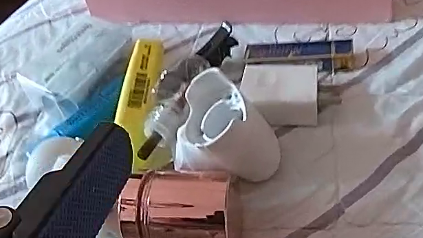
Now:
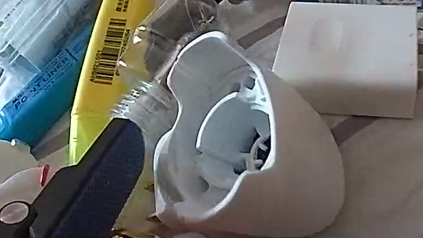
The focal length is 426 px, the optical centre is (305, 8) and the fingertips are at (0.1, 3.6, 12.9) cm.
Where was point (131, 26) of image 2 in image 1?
[150, 77]
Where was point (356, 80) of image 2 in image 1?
[283, 100]
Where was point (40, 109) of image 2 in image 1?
[86, 126]
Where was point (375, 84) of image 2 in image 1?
[293, 102]
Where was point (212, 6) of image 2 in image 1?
[204, 64]
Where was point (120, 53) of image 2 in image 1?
[145, 91]
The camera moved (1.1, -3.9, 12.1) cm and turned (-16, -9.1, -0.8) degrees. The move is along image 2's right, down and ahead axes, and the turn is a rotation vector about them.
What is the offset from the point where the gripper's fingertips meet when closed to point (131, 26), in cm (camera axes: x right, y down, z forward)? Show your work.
Match in image 1: (150, 77)
Lens distortion: significant, but it mostly cancels in the depth
Without the rotation = (150, 77) rotated by (16, 9.1, 0.8) degrees = (224, -45)
Shift in x = 224 - 131 = 93 px
Pixels from centre = 224 - 305 = -81 px
Depth = (focal length · move right - pixels from centre · move ahead) / shift = (426 · 1.1 - (-81) · 12.1) / 93 = (468.6 - (-980.1)) / 93 = 1448.7 / 93 = 15.6 cm
Right of the camera ≈ -6.8 cm
Down from the camera ≈ 0.7 cm
Offset = (right, down, depth) - fingertips = (-6.8, 0.7, 15.6) - (0.1, 3.6, 12.9) = (-6.9, -2.9, 2.7) cm
Would the fingertips close on that exact spot? no
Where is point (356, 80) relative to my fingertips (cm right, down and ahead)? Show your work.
Match in image 1: (283, 100)
Lens distortion: small
Without the rotation = (283, 100) rotated by (16, 9.1, 0.8) degrees = (351, -20)
Shift in y = -20 - 80 = -100 px
Pixels from centre = -20 - 8 = -28 px
Depth = (focal length · move down - pixels from centre · move ahead) / shift = (426 · (-3.9) - (-28) · 12.1) / (-100) = (-1661.4 - (-338.8)) / (-100) = -1322.6 / (-100) = 13.2 cm
Right of the camera = (x - centre x) · depth / focal length = (356 - 305) · 13.2 / 426 = 1.6 cm
Down from the camera = (y - centre y) · depth / focal length = (80 - 8) · 13.2 / 426 = 2.2 cm
Offset = (right, down, depth) - fingertips = (1.6, 2.2, 13.2) - (0.1, 3.6, 12.9) = (1.5, -1.4, 0.3) cm
Would the fingertips close on that exact spot? maybe
